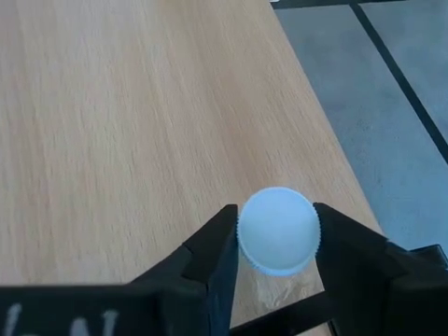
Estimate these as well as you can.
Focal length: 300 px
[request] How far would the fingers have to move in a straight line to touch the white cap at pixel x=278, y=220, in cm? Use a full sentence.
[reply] The gap between the jaw tips and the white cap at pixel x=278, y=220 is about 1.4 cm.
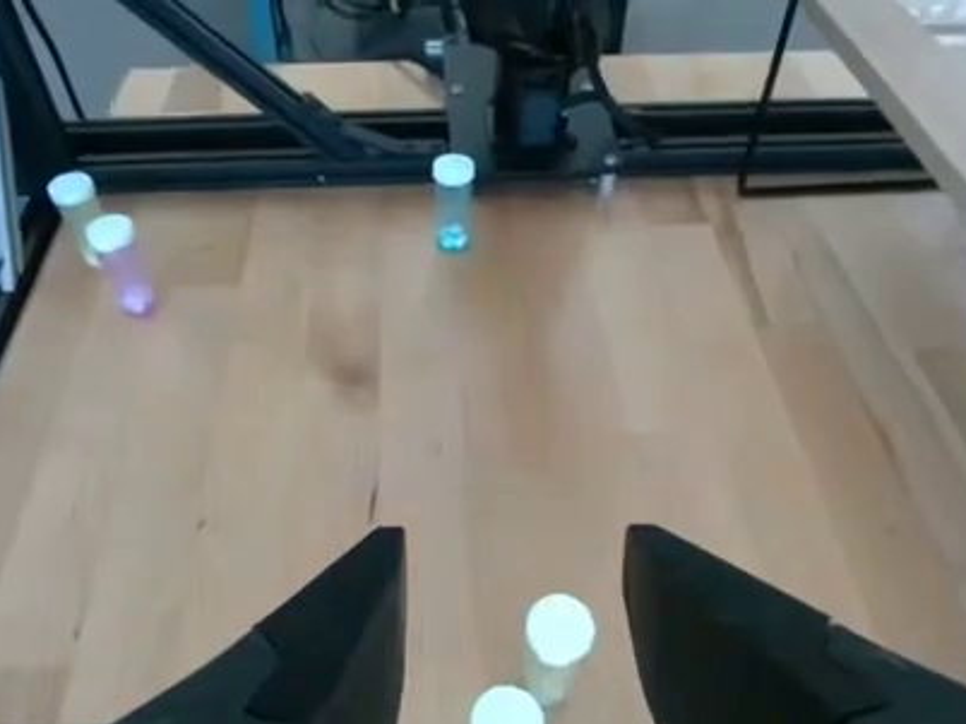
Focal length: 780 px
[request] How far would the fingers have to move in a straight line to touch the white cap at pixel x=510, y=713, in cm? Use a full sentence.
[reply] The gap between the jaw tips and the white cap at pixel x=510, y=713 is about 19.7 cm.
